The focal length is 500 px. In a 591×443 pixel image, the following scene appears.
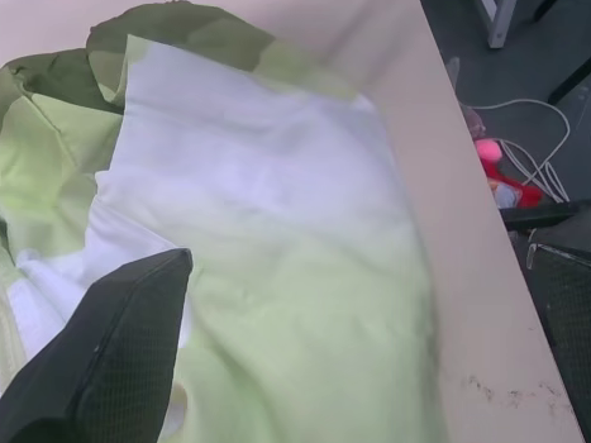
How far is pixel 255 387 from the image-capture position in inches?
6.72

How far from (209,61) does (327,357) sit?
0.178 metres

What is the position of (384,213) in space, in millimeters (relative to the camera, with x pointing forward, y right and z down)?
(222, 39, -4)

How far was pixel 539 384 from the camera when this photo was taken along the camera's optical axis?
0.189m

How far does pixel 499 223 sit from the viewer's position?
23.5cm

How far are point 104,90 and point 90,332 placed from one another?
9.22 inches

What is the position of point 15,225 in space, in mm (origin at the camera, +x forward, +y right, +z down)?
(223, -124, 2)

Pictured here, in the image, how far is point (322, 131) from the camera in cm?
25.4

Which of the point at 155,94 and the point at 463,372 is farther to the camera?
the point at 155,94

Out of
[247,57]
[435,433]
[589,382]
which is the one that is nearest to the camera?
[589,382]

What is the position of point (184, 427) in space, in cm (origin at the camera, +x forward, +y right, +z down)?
(16.2, -3.6, 6.7)

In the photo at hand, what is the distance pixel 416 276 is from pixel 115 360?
0.508ft

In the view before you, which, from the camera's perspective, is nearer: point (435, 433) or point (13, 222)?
point (435, 433)

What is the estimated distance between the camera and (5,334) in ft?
0.639

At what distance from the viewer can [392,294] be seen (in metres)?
0.196

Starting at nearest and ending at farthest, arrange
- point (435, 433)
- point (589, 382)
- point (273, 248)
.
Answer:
point (589, 382) → point (435, 433) → point (273, 248)

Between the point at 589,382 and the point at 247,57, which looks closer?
the point at 589,382

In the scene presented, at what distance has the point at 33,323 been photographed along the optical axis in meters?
0.195

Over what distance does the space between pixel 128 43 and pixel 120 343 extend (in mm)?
252

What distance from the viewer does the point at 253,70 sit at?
0.934 ft

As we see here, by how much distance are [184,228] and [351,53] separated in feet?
0.556

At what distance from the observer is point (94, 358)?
6.2 centimetres

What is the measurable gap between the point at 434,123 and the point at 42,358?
0.250 metres
